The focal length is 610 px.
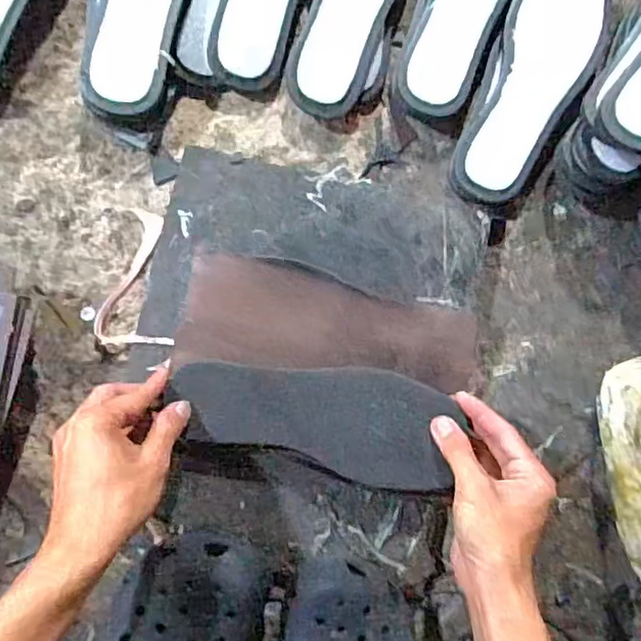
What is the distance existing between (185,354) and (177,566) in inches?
6.15

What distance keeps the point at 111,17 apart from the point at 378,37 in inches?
8.84

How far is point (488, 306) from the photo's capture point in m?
0.54

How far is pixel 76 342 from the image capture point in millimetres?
504

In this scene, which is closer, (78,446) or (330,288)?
(78,446)

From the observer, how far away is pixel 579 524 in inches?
21.00

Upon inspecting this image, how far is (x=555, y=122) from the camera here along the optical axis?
53.1cm

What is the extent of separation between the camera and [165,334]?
0.49 metres

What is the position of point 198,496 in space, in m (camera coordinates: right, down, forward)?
(-0.096, 0.139, 0.492)

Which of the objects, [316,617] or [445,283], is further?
[445,283]

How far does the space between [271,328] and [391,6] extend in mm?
304

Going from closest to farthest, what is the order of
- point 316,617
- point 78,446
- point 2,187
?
point 78,446
point 316,617
point 2,187

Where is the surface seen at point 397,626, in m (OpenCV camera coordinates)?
(0.060, 0.237, 0.483)

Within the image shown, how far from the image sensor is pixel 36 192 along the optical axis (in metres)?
0.51

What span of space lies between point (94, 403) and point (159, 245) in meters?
0.15

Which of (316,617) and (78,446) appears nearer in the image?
(78,446)

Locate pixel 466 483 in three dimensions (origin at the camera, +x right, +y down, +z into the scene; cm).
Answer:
(10.5, 11.6, 43.7)

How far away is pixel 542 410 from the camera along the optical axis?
537 mm

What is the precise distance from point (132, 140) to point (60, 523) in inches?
12.25

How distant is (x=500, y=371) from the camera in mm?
536

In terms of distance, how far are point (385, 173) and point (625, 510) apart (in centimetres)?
34.5

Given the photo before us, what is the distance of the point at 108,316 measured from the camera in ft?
1.67

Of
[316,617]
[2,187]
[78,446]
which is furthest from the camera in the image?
[2,187]
